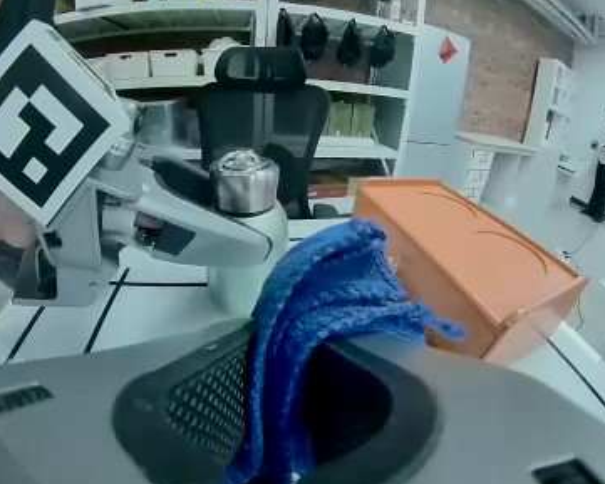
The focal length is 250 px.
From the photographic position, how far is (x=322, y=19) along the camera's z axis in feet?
3.67

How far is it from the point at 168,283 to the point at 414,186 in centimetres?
34.0

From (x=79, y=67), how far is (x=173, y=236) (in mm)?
97

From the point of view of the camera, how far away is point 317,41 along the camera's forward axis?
1098 millimetres

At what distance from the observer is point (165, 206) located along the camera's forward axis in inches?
4.89

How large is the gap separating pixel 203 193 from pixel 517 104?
160.93 inches

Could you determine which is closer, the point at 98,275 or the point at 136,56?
the point at 98,275

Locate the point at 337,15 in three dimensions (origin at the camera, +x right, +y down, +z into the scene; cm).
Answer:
(22.2, -127.0, 108.4)

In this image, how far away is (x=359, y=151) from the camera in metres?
1.62

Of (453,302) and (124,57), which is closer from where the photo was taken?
(453,302)

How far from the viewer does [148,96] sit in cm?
136.5

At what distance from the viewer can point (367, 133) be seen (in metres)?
1.80

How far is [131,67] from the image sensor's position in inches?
39.45

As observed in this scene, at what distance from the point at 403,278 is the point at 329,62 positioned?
2153mm

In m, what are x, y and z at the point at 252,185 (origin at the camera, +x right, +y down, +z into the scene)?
(-0.035, -0.039, 0.168)

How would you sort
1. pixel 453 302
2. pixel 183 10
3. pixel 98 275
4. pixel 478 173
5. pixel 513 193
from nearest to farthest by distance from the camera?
1. pixel 98 275
2. pixel 453 302
3. pixel 183 10
4. pixel 478 173
5. pixel 513 193

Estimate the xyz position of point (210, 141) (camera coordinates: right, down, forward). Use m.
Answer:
(-0.363, -0.387, 0.898)

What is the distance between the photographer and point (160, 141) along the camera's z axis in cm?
129.0

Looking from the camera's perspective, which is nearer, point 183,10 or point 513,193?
point 183,10

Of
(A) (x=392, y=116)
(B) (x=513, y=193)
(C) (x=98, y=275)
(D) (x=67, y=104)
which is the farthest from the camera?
(B) (x=513, y=193)

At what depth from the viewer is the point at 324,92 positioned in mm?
821

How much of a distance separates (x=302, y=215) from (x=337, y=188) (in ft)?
3.39

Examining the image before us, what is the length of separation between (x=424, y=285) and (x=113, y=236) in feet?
0.78
